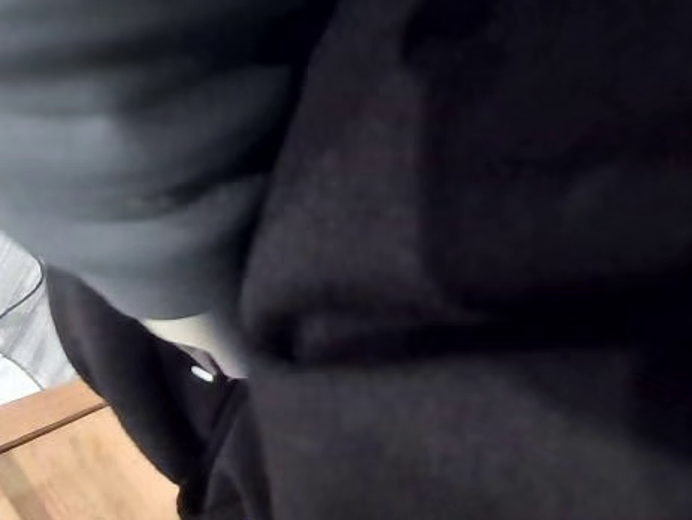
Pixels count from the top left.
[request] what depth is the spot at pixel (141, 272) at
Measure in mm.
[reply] 69
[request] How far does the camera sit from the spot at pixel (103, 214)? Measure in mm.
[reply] 64
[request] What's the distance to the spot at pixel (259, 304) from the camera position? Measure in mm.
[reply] 66
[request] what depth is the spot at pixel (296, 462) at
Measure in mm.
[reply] 62
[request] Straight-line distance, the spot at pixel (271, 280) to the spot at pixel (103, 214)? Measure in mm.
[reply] 24
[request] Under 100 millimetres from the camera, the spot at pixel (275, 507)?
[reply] Yes.
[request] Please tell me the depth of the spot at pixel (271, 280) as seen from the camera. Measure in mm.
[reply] 64
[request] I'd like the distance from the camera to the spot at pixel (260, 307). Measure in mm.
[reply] 66
